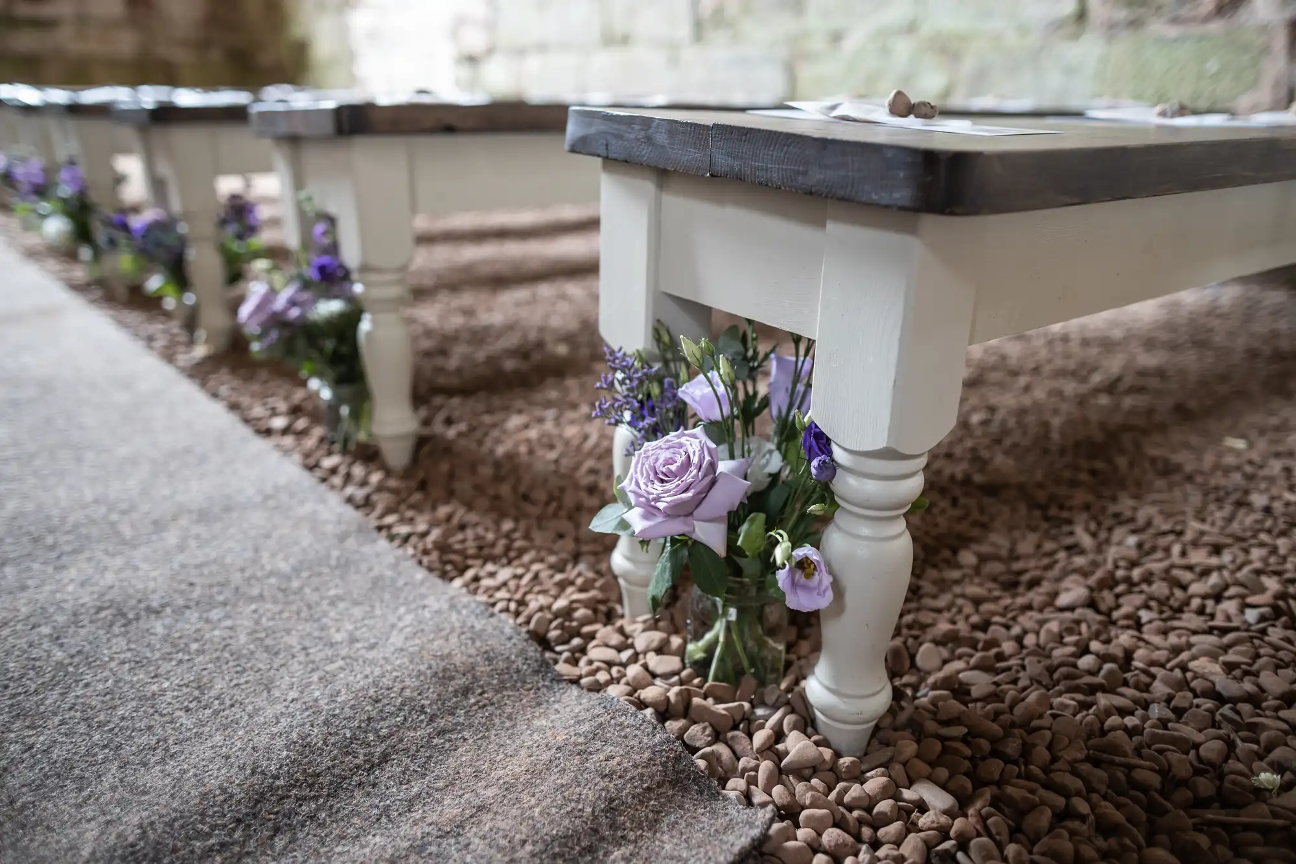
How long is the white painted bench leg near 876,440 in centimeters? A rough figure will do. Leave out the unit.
35
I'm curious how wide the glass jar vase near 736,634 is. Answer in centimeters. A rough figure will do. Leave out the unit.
8
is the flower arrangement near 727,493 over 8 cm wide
Yes
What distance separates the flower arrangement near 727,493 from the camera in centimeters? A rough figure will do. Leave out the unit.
84
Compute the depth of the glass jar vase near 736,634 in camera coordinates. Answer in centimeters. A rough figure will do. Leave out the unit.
95
